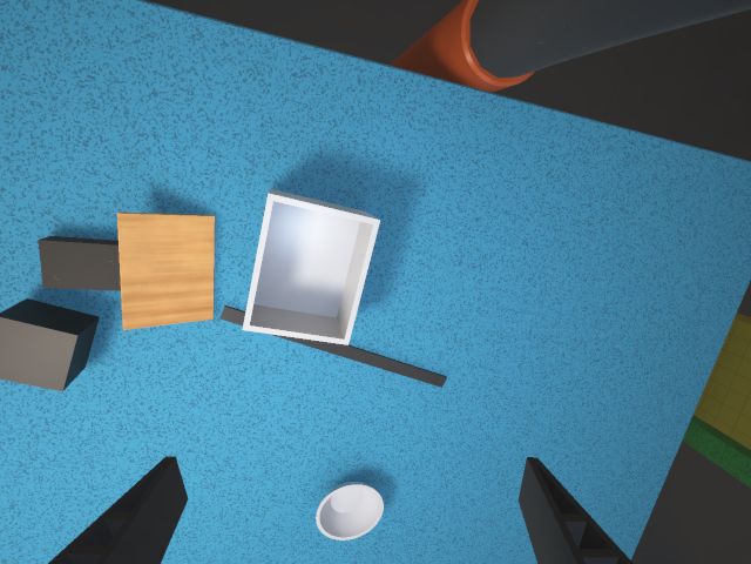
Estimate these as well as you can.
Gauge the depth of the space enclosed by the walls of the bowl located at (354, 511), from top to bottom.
0.020 m
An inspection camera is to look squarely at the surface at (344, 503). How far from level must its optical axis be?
90 deg
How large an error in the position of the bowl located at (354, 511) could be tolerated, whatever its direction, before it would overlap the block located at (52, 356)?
0.284 m
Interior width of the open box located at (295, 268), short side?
0.085 m
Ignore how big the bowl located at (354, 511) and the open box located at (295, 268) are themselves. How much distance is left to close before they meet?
0.194 m
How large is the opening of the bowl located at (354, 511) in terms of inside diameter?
0.072 m
